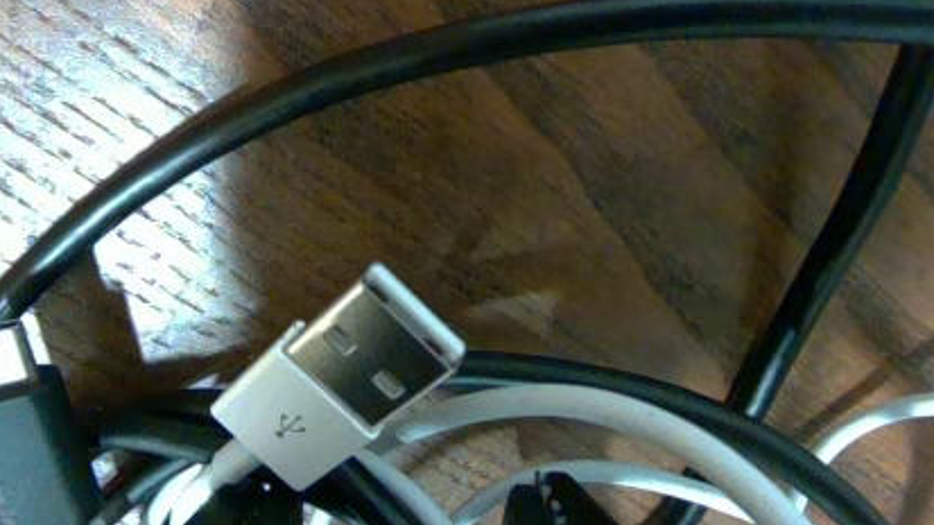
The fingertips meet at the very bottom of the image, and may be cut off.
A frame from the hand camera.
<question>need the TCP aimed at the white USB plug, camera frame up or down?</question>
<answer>up</answer>
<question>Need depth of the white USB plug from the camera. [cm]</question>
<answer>7.5 centimetres</answer>
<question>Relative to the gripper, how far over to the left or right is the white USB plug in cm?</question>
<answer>left: 0.3 centimetres</answer>
